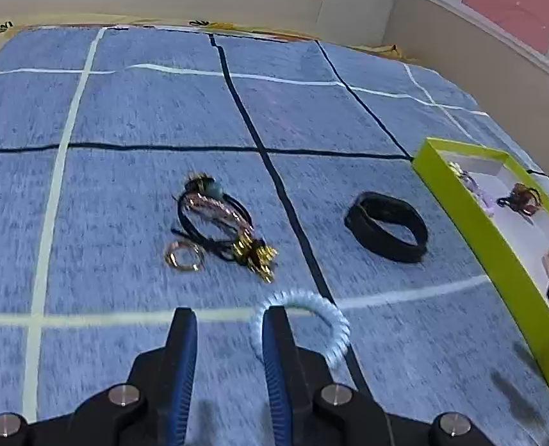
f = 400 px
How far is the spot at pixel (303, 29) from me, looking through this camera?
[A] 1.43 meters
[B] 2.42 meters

A

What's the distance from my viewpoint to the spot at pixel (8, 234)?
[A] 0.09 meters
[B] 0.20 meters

B

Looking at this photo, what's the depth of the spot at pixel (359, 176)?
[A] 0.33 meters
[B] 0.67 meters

A

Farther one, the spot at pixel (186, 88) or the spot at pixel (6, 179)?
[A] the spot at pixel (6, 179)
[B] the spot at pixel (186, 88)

B

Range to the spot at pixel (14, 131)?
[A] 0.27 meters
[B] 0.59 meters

A

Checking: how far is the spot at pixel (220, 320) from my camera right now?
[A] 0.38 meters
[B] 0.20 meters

B

